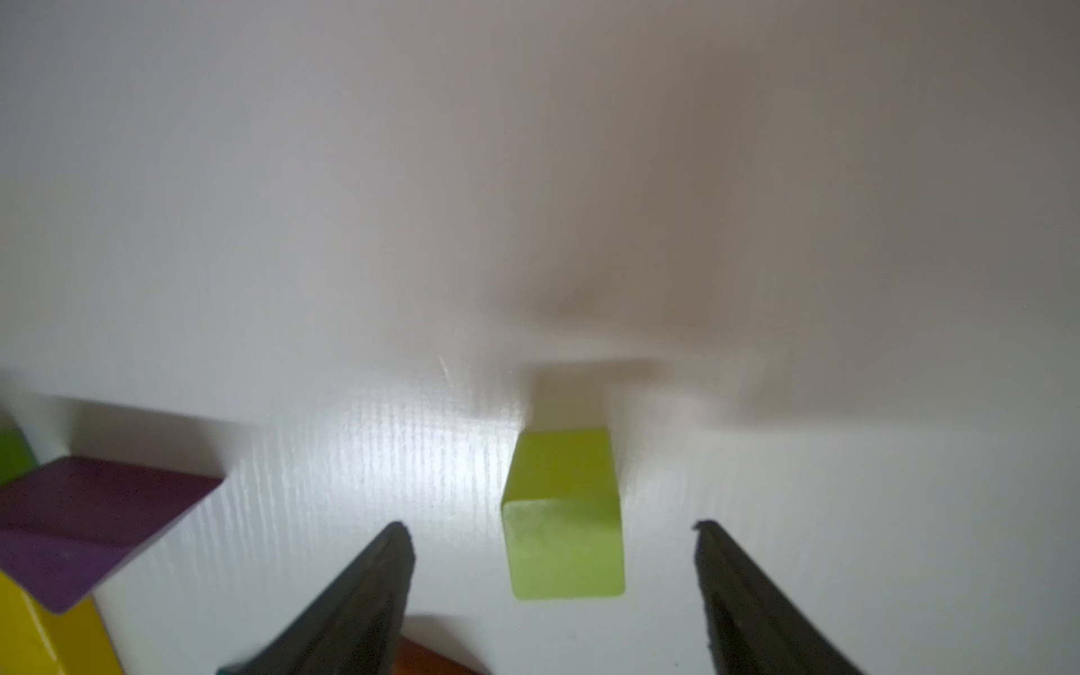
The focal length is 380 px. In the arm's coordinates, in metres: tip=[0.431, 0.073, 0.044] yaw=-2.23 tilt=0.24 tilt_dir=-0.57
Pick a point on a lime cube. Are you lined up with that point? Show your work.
Lime cube: pixel (564, 514)
Going straight down, the gripper lands at: (550, 539)
Offset right in the picture ≈ 0.004 m
Offset up in the picture ≈ 0.007 m
Picture right, in the arm's axes = (cos(yaw), sin(yaw)) = (cos(-2.23), sin(-2.23)) = (-0.612, -0.790)
Picture up, in the arm's axes = (-sin(yaw), cos(yaw)) = (0.790, -0.612)
Move = offset right × picture right + offset up × picture up = 0.004 × (-0.612, -0.790) + 0.007 × (0.790, -0.612) = (0.003, -0.007) m
New position = tip + move = (0.431, 0.073) + (0.003, -0.007) = (0.434, 0.066) m
Length of the move = √(0.003² + (-0.007)²) = 0.008 m
Lined up (within 0.02 m)? 0.008 < 0.02, so yes
